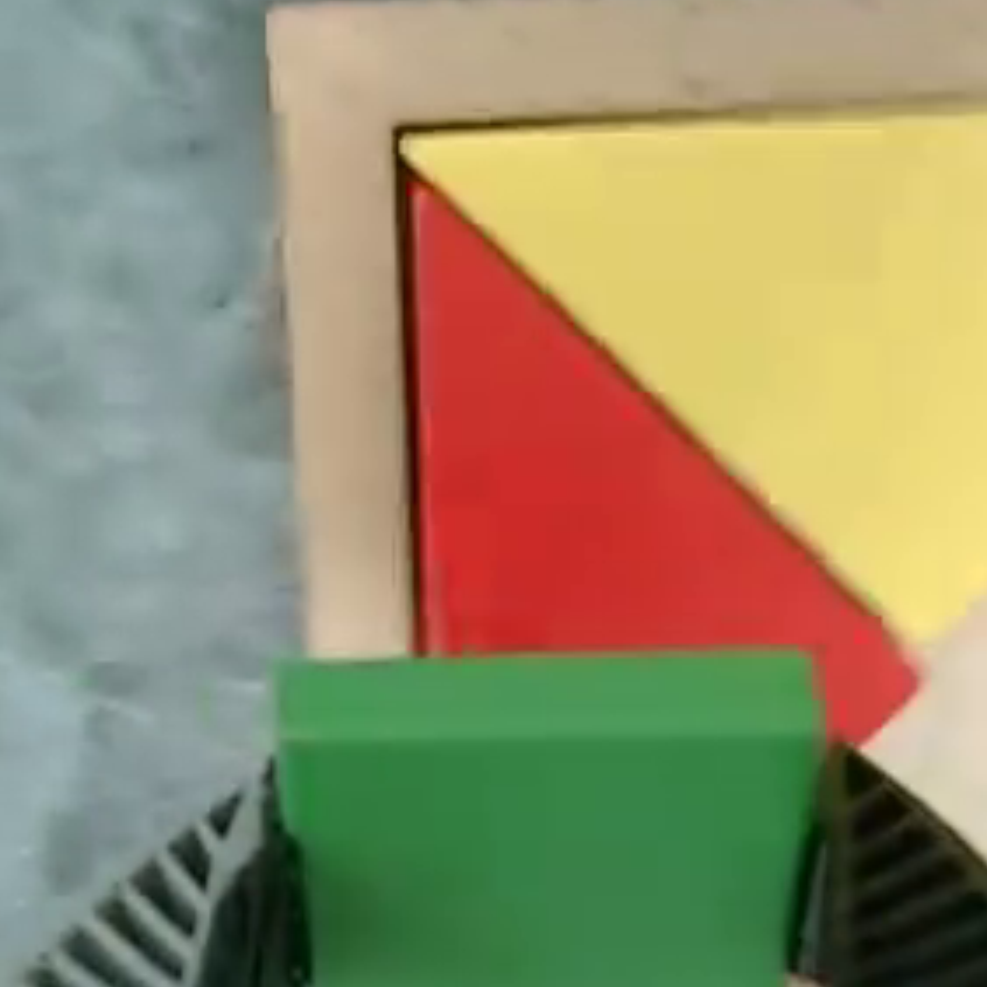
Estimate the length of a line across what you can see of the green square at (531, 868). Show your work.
Real size ~ 3.7 cm
Endpoints: (304, 873), (798, 864)
Size in the image = sqrt((798 - 304)**2 + (873 - 864)**2) = 494 px
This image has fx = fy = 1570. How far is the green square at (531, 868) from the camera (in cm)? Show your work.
Distance = focal length * real size / size in the image = 1570 * 3.7 / 494 = 11.8 cm
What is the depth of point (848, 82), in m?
0.138
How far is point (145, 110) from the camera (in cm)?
14.4
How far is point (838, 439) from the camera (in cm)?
14.8
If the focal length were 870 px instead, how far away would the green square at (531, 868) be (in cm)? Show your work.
Distance = focal length * real size / size in the image = 870 * 3.7 / 494 = 6.5 cm
